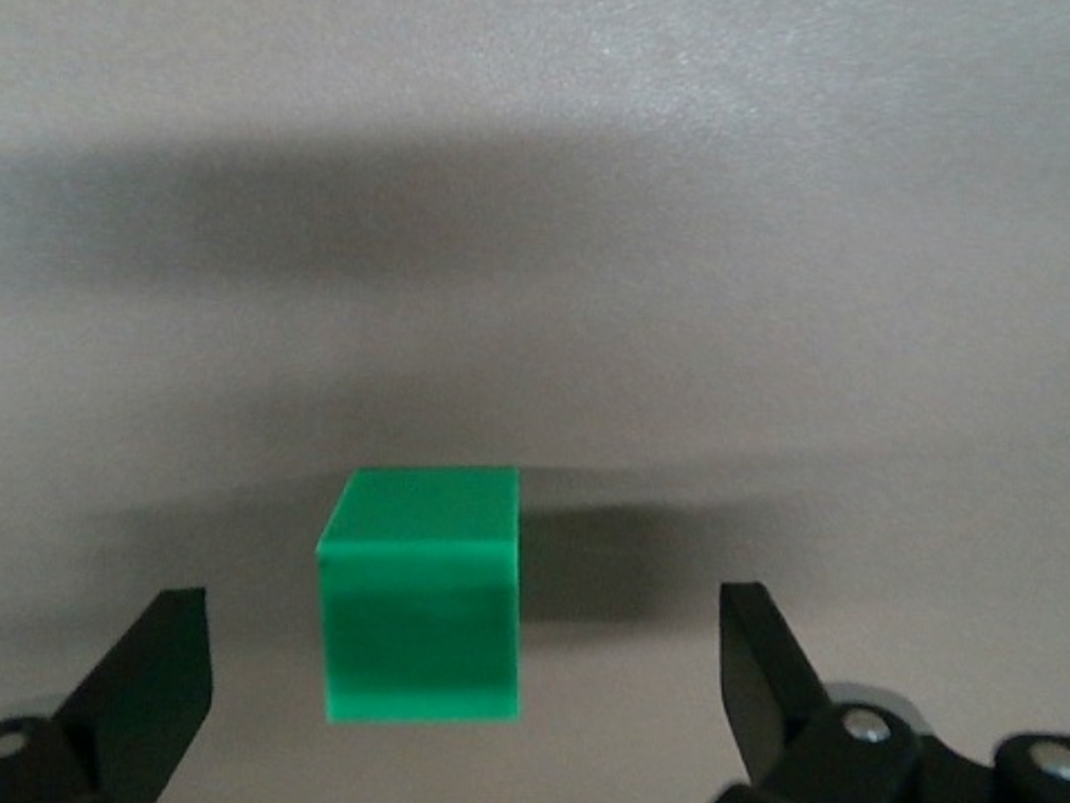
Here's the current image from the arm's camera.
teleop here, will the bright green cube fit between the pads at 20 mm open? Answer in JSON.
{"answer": false}
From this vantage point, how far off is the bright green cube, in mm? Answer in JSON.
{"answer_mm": 150}
